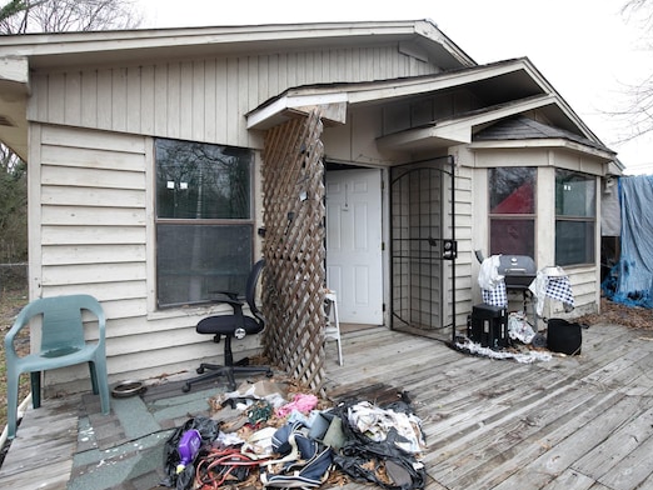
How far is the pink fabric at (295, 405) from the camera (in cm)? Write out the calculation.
Edges: (278, 408), (317, 405)
Real span ≈ 29.0 cm
Span in pixels = √((317 − 278)² + (408 − 405)²) = 39 px
Focal length ≈ 370 px
Depth = focal length × real span ÷ span in pixels = 370 × 29.0 ÷ 39 = 275.1 cm
